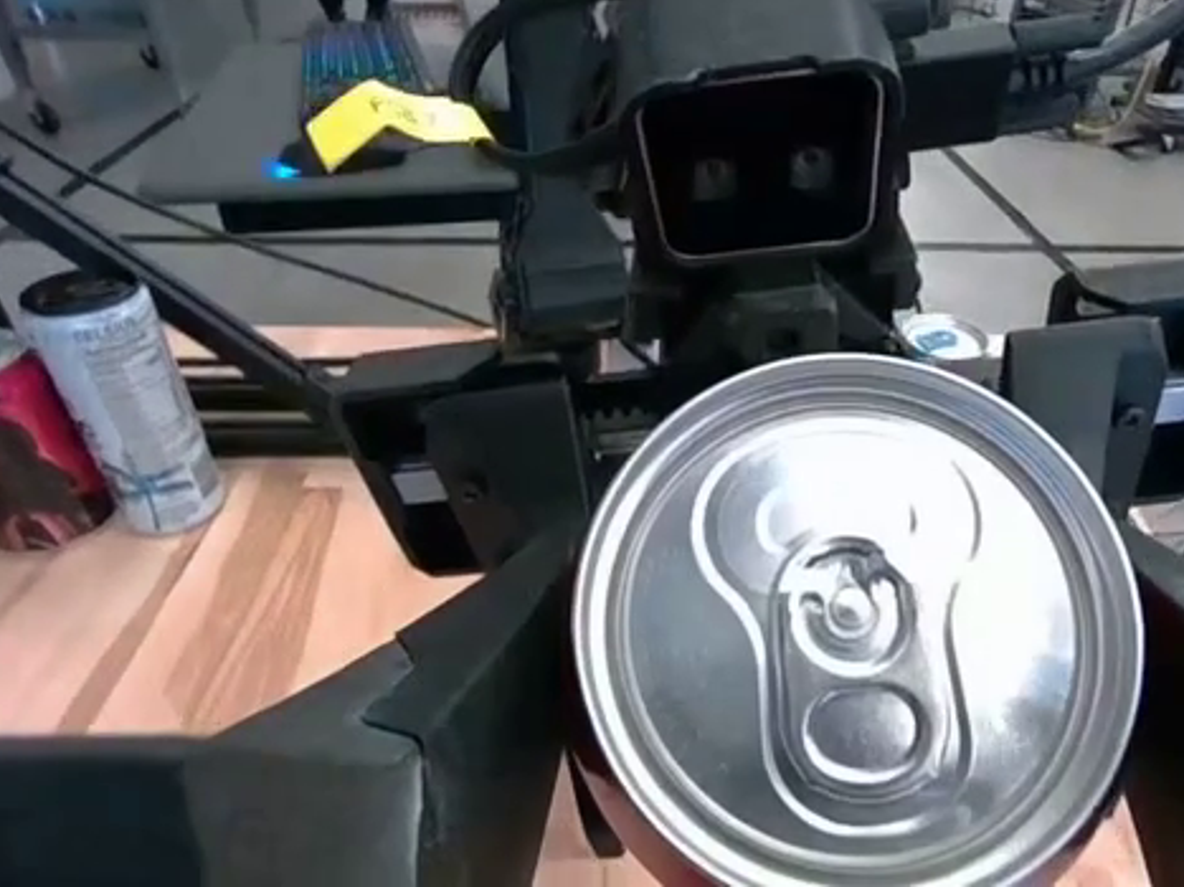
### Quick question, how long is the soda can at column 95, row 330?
Roughly 0.162 m.

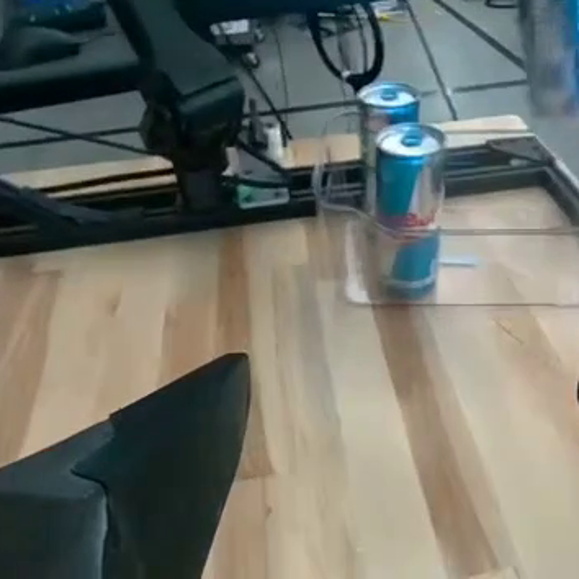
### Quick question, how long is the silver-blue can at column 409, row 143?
Roughly 0.141 m.

